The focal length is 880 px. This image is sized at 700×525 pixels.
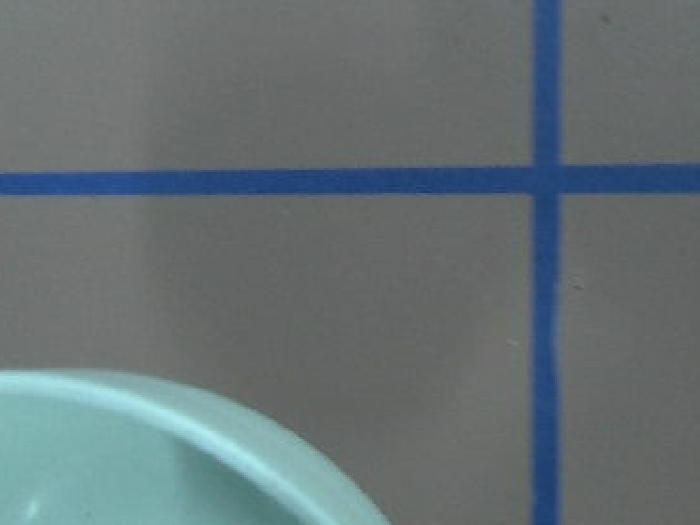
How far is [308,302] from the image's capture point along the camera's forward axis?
35.0 cm

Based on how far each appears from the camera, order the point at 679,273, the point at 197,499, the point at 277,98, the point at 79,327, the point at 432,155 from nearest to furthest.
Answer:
1. the point at 197,499
2. the point at 679,273
3. the point at 432,155
4. the point at 277,98
5. the point at 79,327

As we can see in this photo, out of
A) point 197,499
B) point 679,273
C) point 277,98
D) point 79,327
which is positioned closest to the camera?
point 197,499

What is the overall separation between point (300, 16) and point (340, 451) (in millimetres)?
173

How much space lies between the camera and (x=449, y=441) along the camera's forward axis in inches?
12.92

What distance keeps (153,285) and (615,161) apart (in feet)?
0.64

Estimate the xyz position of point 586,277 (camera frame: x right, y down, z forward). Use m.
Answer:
(0.085, 0.005, 0.312)

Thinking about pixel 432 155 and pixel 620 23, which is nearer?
pixel 620 23

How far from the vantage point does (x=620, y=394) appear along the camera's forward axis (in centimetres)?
30.7

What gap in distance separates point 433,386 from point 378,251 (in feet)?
0.18

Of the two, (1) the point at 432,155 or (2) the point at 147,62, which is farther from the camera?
(2) the point at 147,62

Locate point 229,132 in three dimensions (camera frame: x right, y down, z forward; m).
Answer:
(-0.049, -0.053, 0.363)

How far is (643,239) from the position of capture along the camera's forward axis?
30.5 centimetres

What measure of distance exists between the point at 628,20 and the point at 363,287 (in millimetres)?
138

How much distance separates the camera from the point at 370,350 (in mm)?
340

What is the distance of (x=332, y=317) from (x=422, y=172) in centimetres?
6.7

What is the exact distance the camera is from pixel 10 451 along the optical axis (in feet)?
0.60

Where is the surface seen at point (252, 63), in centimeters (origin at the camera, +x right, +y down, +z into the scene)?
(-3.9, -8.1, 36.0)

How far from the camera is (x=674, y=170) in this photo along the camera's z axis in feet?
0.99

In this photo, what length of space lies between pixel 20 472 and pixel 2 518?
0.01 meters

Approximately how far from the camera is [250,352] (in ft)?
1.18

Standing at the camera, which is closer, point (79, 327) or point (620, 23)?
point (620, 23)

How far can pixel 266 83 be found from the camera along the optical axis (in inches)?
14.07
